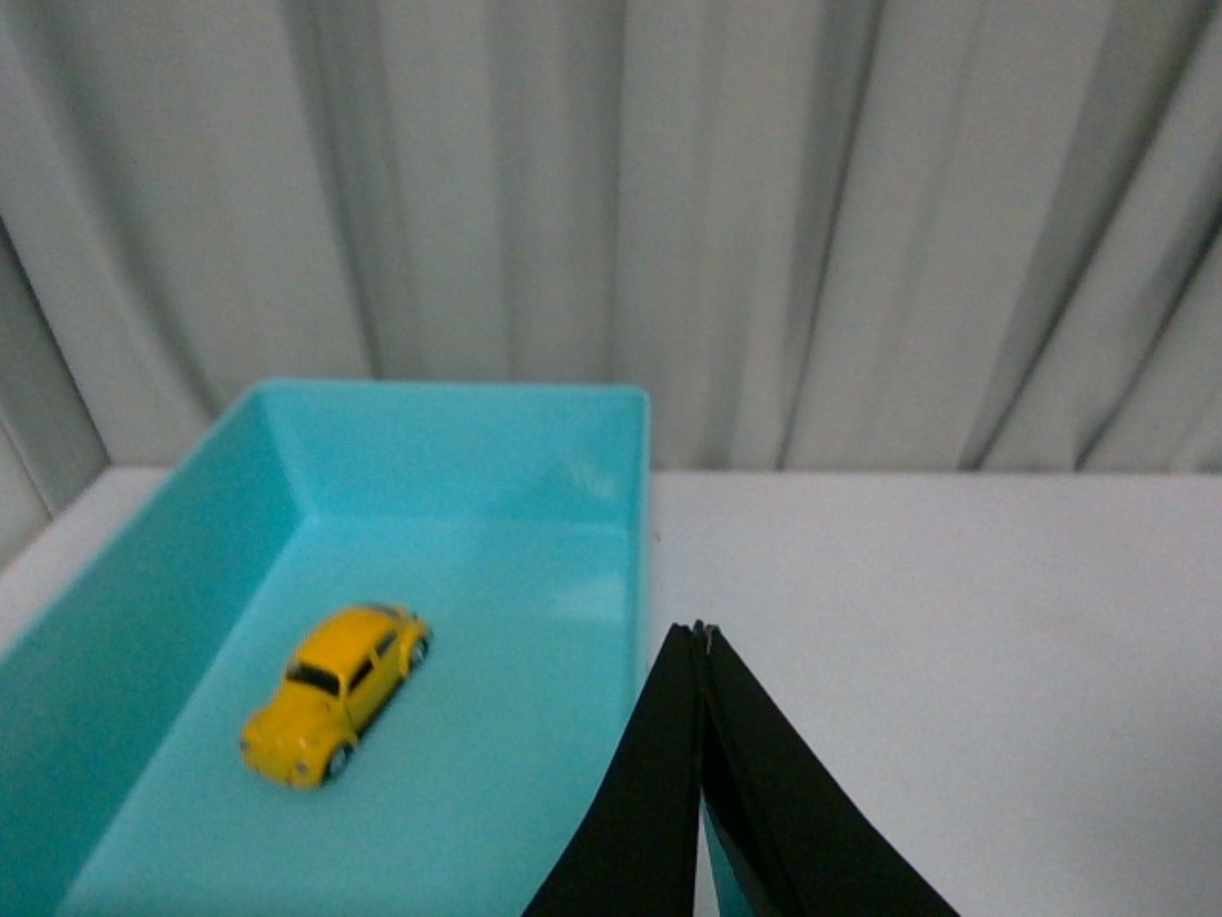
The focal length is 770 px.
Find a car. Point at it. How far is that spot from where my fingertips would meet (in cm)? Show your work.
Where the fingertips would meet: pixel (677, 630), depth: about 10.2 cm
Car: pixel (354, 660), depth: about 35.8 cm
Ahead = object depth - fingertip depth = 35.8 - 10.2 = 25.6 cm
Right of the fingertips: about -13.0 cm
Down from the fingertips: about 6.8 cm
Distance = sqrt(ahead^2 + right^2 + down^2) = sqrt(25.6^2 + (-13.0)^2 + 6.8^2) = 29.5 cm
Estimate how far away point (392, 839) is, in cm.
33.1
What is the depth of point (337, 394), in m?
0.46
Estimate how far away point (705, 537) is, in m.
0.51
